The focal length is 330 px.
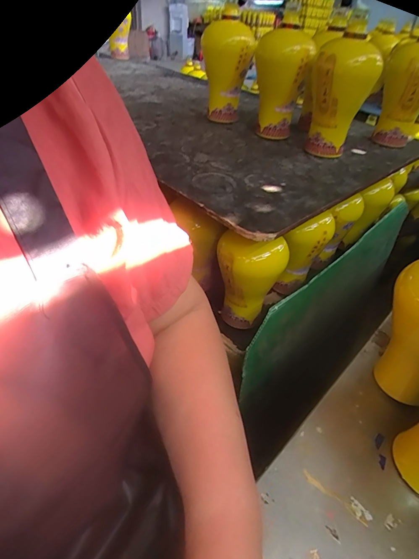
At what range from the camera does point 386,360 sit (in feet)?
1.293

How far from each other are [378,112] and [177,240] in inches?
27.64

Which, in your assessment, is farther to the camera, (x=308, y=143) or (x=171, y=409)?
(x=308, y=143)

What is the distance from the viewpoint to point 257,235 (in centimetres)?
39.0

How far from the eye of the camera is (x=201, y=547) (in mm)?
198

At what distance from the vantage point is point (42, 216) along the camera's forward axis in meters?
0.186

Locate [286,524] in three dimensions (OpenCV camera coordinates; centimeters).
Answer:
(6.9, 22.0, 29.6)

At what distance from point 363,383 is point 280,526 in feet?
0.672

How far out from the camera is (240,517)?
214 mm

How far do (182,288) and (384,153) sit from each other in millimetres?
525

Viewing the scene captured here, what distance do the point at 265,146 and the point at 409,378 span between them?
43.5 cm

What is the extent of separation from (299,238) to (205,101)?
1.586ft

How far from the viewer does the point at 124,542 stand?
0.980 feet

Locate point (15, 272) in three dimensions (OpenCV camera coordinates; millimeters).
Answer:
(-106, -4, 180)

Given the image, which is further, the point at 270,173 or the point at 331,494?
the point at 270,173

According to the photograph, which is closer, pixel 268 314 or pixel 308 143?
pixel 268 314

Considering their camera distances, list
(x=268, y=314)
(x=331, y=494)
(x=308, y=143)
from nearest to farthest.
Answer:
1. (x=331, y=494)
2. (x=268, y=314)
3. (x=308, y=143)

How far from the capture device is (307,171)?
20.91 inches

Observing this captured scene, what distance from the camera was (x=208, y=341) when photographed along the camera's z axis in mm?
323

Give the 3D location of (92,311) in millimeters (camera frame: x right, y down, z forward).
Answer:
(-77, 21, 216)

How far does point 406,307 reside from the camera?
1.140 feet

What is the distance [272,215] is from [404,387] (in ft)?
0.843

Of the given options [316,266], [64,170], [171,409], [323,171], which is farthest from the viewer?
[316,266]
